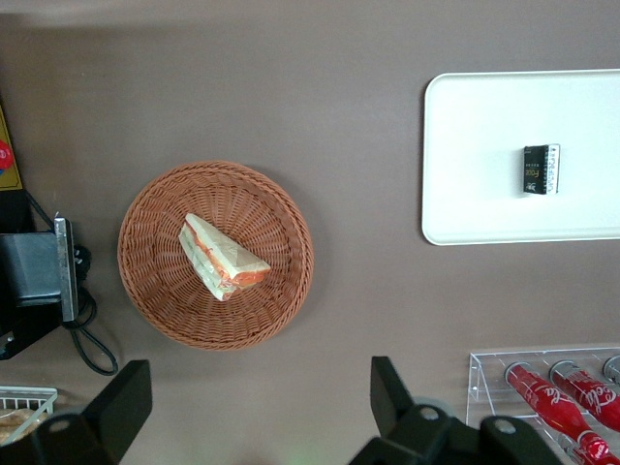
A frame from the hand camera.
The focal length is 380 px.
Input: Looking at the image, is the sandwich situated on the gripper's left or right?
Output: Left.
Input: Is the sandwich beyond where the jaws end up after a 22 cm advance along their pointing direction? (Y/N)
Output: Y.
